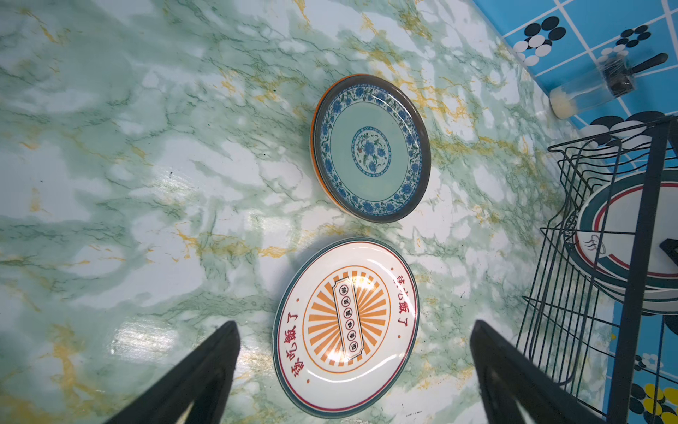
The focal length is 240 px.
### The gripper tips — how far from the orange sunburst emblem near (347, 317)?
20.0 centimeters

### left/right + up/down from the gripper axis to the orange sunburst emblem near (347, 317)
left by 0.3 centimeters, down by 15.3 centimeters

